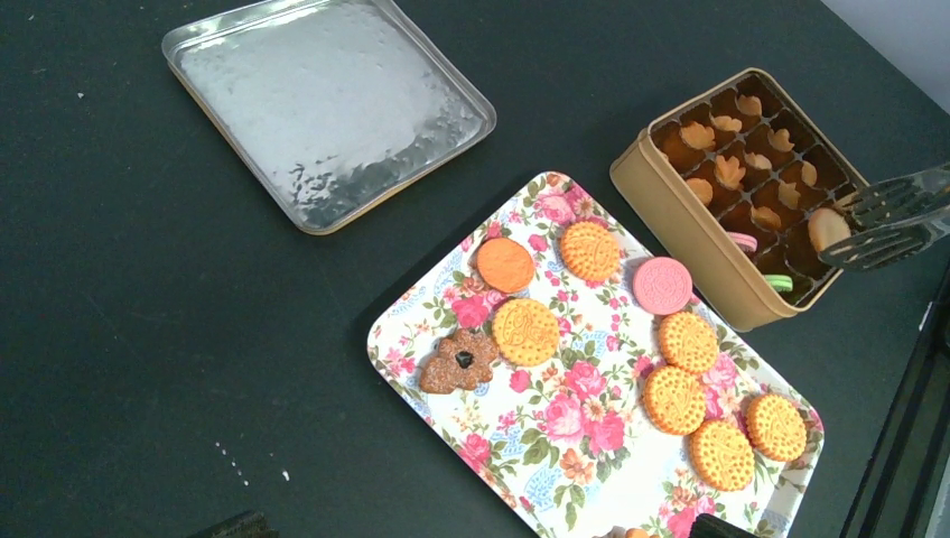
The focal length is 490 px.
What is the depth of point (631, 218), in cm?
41.1
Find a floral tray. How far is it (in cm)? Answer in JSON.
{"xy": [549, 430], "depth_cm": 31.9}
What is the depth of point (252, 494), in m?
0.264
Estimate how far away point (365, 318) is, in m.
0.317
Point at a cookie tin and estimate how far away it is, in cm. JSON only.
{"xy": [337, 101], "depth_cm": 36.8}
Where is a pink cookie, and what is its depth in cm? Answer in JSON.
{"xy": [661, 279], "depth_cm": 37.5}
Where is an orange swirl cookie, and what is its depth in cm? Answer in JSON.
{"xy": [525, 331], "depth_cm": 33.4}
